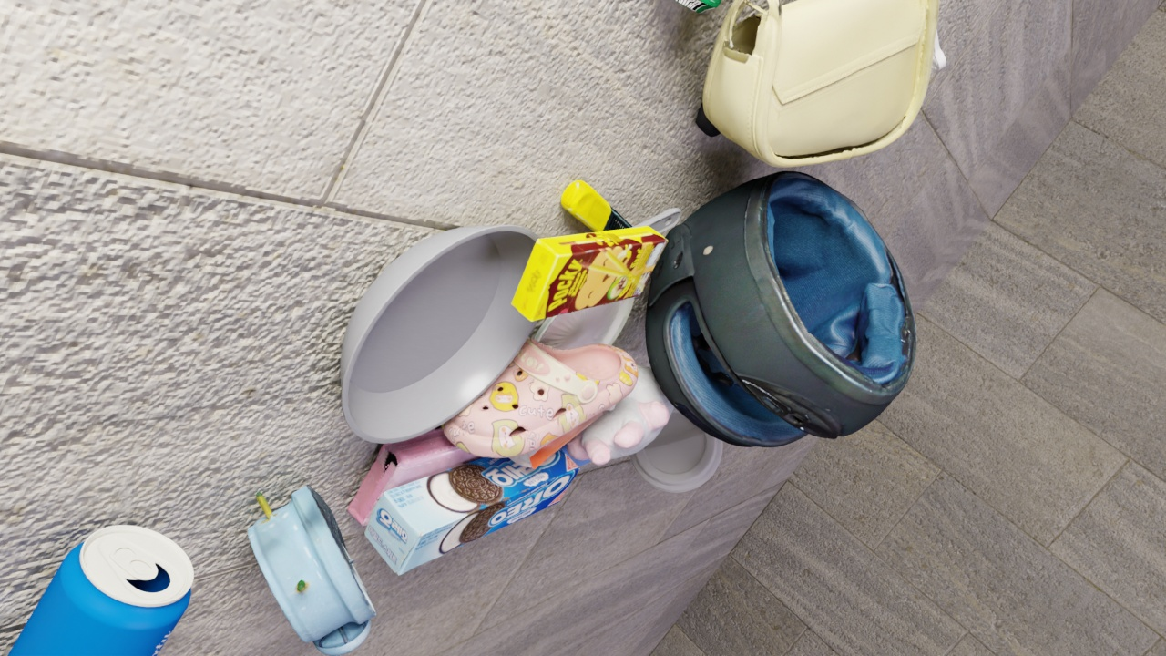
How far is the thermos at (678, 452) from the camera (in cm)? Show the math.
Opposite edges: (703, 431), (653, 486)
Actual size across the line of sight ~ 11.1 cm
Size in pixels = sqrt((703 - 653)**2 + (486 - 431)**2) = 74 px
Focal length ~ 840 px
Depth = focal length * actual size / size in pixels = 840 * 11.1 / 74 = 126.0 cm
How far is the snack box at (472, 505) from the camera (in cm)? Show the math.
Opposite edges: (370, 543), (568, 453)
Actual size across the line of sight ~ 20.6 cm
Size in pixels = sqrt((568 - 370)**2 + (543 - 453)**2) = 217 px
Depth = focal length * actual size / size in pixels = 840 * 20.6 / 217 = 79.7 cm
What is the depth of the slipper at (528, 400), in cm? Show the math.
Opposite edges: (487, 457), (601, 344)
Actual size across the line of sight ~ 14.6 cm
Size in pixels = sqrt((601 - 487)**2 + (457 - 344)**2) = 161 px
Depth = focal length * actual size / size in pixels = 840 * 14.6 / 161 = 76.2 cm
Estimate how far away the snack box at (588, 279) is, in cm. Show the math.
Opposite edges: (520, 278), (664, 242)
Actual size across the line of sight ~ 12.1 cm
Size in pixels = sqrt((664 - 520)**2 + (278 - 242)**2) = 148 px
Depth = focal length * actual size / size in pixels = 840 * 12.1 / 148 = 68.7 cm
